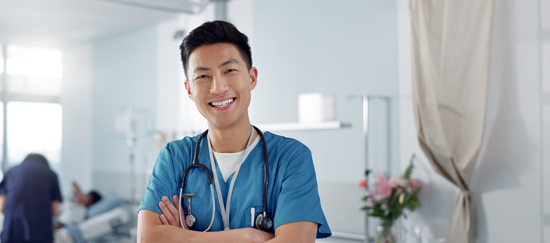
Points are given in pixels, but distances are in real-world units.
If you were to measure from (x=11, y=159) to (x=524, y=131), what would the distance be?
4097 mm

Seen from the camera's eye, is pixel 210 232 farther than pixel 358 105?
No

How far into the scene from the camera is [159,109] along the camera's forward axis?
4.09 m

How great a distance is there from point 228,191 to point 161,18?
326 cm

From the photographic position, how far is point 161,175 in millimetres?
1120

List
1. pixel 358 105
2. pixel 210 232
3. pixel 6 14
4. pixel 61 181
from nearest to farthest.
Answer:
1. pixel 210 232
2. pixel 358 105
3. pixel 6 14
4. pixel 61 181

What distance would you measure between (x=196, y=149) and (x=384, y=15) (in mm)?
1910

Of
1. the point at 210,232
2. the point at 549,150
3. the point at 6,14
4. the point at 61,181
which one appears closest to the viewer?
the point at 210,232

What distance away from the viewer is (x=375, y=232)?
2.54 metres

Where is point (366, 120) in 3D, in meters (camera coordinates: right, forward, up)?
(0.61, 2.60, 0.00)

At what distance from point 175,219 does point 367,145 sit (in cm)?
178

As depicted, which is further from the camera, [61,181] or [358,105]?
[61,181]

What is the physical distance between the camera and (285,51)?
10.3 feet

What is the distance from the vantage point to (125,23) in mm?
4027

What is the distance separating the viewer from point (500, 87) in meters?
2.09

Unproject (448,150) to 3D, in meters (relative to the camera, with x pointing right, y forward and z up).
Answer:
(0.96, 2.17, -0.16)

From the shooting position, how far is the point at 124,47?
14.2ft

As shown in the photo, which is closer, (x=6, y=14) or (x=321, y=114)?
(x=321, y=114)

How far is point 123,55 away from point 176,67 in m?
0.81

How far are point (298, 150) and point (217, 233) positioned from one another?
1.03 ft

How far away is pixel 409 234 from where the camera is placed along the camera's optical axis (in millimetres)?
2215

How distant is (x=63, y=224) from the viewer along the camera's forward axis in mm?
3648

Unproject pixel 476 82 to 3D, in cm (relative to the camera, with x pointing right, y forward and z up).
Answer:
(108, 210, 21)
